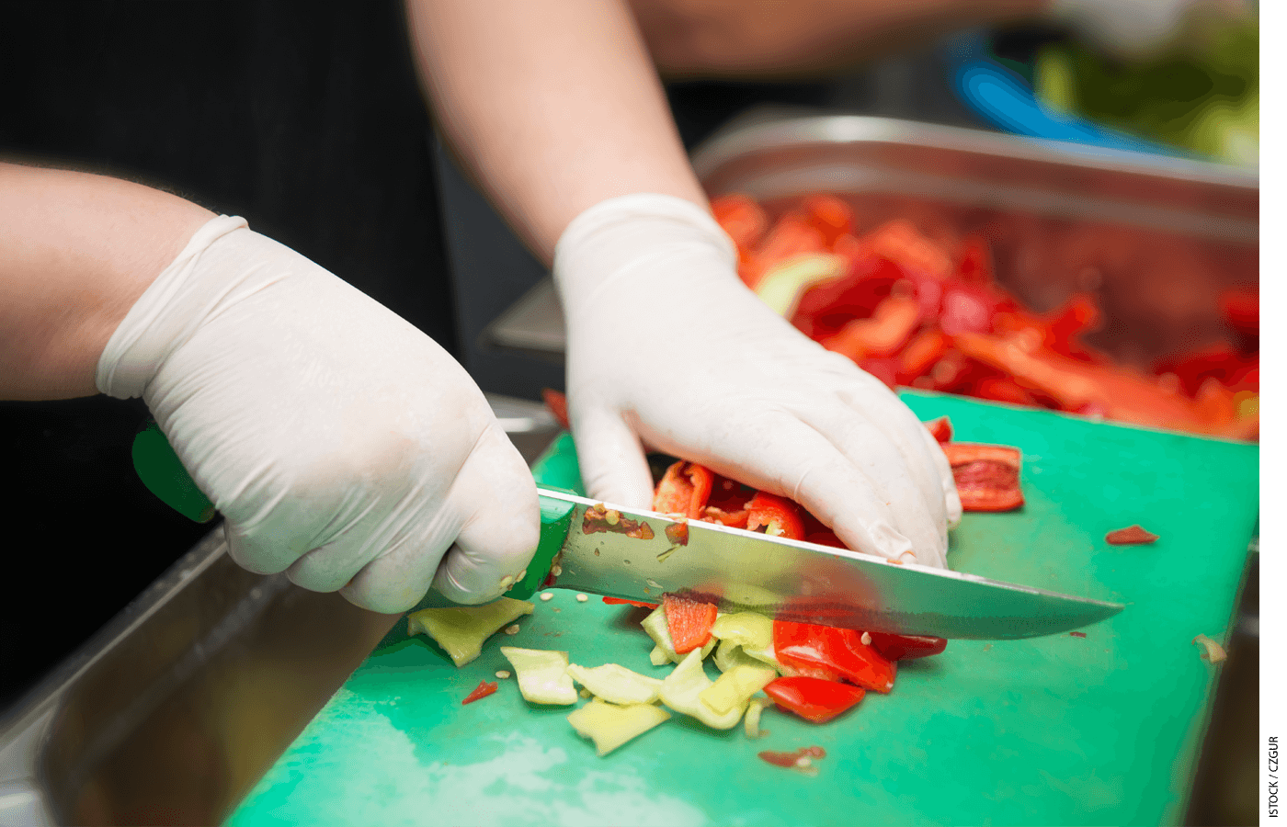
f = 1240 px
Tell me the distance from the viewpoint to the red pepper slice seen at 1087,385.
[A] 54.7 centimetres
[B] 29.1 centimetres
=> [A]
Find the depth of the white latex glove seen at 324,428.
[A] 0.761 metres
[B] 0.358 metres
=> [B]
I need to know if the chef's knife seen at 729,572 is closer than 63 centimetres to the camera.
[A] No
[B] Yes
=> [B]
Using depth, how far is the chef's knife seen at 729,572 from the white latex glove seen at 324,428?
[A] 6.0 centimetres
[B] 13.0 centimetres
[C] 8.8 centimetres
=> [B]
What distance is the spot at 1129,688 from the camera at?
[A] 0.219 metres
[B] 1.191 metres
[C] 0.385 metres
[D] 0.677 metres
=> [C]
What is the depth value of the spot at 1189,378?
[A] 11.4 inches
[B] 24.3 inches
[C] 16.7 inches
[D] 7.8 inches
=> [B]
